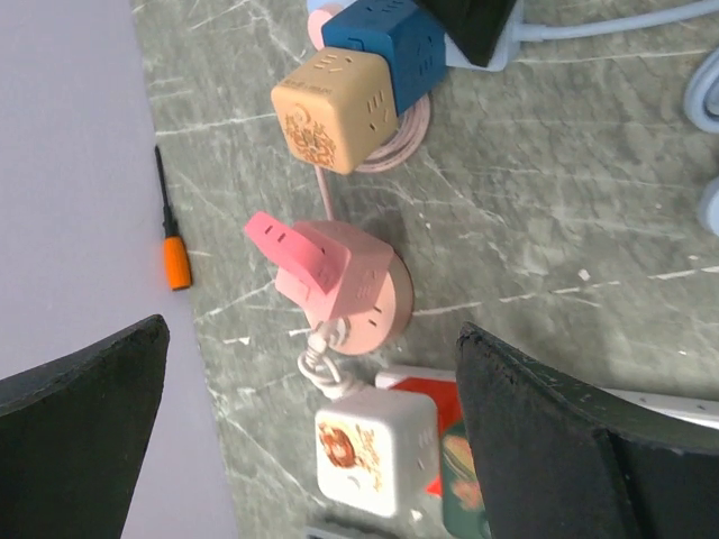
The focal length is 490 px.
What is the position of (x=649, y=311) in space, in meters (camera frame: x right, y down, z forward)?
(0.185, 0.027, 0.318)

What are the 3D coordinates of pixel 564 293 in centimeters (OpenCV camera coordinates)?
(14.3, 1.7, 34.6)

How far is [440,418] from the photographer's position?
12.15 inches

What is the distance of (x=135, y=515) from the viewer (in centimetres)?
49.5

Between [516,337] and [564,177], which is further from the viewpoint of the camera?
[516,337]

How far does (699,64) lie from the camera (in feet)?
0.954

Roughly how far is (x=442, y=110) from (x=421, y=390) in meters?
0.214

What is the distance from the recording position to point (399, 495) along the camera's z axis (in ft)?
0.880

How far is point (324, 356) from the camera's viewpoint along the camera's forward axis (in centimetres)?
42.7

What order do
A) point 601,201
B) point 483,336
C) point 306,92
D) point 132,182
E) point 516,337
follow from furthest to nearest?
point 132,182 > point 516,337 > point 601,201 > point 306,92 > point 483,336

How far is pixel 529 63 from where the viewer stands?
13.50 inches

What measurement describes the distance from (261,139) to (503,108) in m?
0.250

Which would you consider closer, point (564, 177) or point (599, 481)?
point (599, 481)

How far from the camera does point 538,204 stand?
350mm

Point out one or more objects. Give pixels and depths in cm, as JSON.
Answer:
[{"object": "tan cube", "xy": [334, 107], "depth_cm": 28.4}, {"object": "pink round socket", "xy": [384, 309], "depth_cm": 40.0}, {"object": "orange screwdriver", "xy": [176, 261], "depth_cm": 57.4}]

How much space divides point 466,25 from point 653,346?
0.760 feet

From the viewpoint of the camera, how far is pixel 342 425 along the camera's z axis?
282mm

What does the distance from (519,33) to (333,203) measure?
8.10 inches
